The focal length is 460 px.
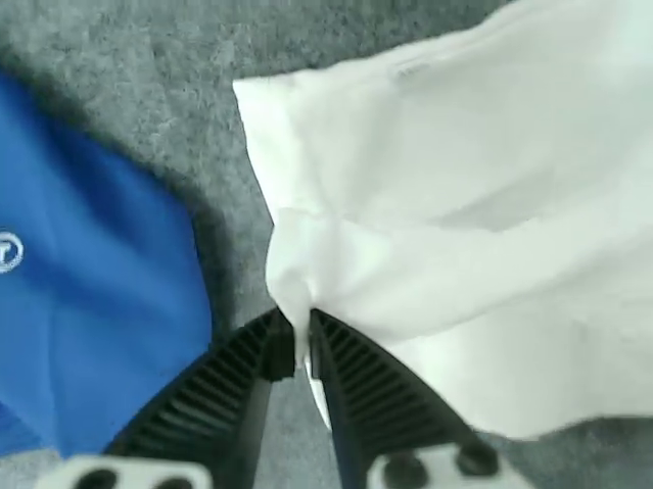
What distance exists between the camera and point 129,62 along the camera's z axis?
15.1cm

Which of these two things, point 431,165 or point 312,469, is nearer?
point 431,165

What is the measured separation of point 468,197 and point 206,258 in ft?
0.312

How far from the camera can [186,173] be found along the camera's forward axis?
16.1 centimetres

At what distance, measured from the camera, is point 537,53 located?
14.2cm

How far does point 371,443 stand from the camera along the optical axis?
83mm

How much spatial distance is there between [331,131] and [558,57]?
7.3 cm

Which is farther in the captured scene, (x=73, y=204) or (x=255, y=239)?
(x=255, y=239)

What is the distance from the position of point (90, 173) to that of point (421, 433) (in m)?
0.126

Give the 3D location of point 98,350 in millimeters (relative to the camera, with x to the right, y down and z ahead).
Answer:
(-71, 33, 144)

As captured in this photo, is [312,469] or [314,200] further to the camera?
[312,469]

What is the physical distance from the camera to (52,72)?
6.03 inches

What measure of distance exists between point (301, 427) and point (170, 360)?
7.1 centimetres

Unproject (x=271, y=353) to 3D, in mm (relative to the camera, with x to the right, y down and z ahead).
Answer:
(-14, 27, 115)

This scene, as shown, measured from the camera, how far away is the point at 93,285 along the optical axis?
0.474 feet

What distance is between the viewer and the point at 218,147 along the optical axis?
0.519 feet

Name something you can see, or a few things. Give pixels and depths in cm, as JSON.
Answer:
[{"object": "blue shirt", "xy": [91, 306], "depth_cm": 14.4}, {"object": "cloth", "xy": [438, 214], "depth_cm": 15.3}]

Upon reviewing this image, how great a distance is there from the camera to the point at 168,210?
151 mm
